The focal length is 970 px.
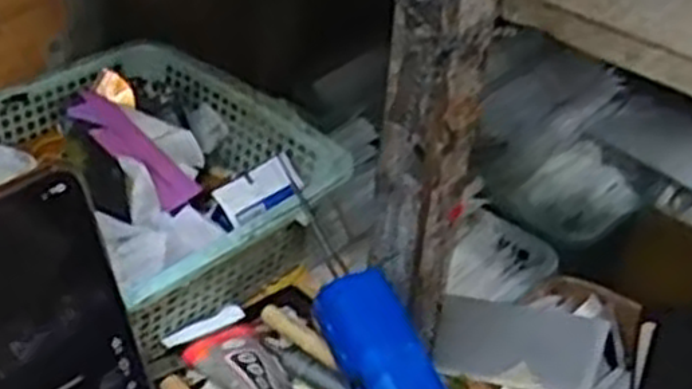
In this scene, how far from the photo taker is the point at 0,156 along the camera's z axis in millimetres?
534

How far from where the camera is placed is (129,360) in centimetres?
41.6

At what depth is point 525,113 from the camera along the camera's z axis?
78.0 centimetres

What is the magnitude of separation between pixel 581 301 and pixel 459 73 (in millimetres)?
318

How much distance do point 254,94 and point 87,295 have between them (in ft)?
0.65

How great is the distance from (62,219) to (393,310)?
0.15 metres

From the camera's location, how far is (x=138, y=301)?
431 mm

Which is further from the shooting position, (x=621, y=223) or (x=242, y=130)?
(x=621, y=223)

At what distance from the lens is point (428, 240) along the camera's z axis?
0.44 meters

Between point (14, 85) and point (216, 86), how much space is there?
0.388ft

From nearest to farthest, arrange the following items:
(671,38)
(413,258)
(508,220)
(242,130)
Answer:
1. (671,38)
2. (413,258)
3. (242,130)
4. (508,220)

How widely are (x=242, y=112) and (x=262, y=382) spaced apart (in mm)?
176

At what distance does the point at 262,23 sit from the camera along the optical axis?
2.770ft

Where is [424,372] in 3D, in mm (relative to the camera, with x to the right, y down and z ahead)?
(34, 78, 428)

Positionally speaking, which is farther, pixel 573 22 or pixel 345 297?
pixel 345 297

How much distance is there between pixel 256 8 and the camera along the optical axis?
2.756 feet

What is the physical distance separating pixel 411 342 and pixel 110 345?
0.13 metres

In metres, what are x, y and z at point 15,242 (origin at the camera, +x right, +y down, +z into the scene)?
(-0.130, 0.018, 0.370)

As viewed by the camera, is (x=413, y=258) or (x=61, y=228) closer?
(x=61, y=228)

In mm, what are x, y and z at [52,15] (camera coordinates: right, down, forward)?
(-169, -104, 551)

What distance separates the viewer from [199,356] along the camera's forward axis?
46.6cm

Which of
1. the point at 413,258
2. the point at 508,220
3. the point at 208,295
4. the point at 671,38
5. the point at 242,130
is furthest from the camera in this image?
the point at 508,220

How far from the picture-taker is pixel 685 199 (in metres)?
0.74
